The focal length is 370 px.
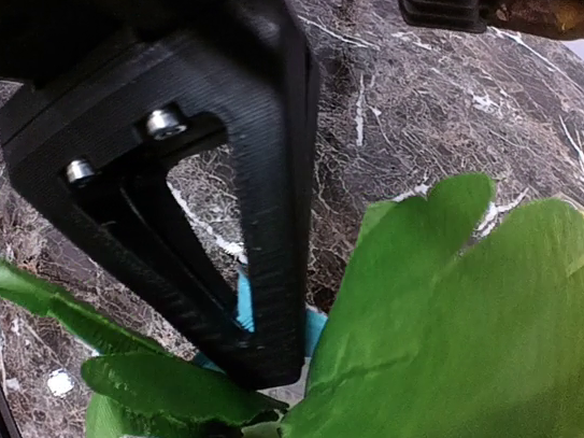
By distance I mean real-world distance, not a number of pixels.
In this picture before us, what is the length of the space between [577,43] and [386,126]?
0.382 metres

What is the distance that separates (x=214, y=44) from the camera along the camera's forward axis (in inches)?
1.98

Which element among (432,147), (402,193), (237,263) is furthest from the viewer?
(432,147)

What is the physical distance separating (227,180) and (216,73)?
20.9cm

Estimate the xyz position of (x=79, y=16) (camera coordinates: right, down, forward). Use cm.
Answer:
(-3.2, -3.1, 4.3)

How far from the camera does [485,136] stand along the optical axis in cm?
28.1

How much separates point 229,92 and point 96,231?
0.041 meters

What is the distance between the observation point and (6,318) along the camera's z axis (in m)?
0.207

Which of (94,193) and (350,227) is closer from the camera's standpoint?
(94,193)

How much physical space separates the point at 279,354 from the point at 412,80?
0.995 feet

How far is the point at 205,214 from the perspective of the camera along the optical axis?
0.245 m

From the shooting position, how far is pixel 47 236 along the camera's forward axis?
9.36 inches

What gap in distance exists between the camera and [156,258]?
0.077 meters

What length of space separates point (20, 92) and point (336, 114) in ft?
0.832

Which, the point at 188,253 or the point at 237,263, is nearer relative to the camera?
the point at 188,253

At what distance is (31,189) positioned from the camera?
0.064 metres

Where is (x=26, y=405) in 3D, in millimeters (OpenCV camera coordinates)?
(-178, 122, 179)

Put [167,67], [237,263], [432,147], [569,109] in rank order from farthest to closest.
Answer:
1. [569,109]
2. [432,147]
3. [237,263]
4. [167,67]

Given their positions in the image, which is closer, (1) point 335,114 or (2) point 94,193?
(2) point 94,193

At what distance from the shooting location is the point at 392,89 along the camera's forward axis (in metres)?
0.303

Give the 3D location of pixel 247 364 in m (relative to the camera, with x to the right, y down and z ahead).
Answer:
(-0.010, 0.033, 0.080)

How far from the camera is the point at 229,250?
0.765 feet

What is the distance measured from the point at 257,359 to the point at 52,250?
229mm
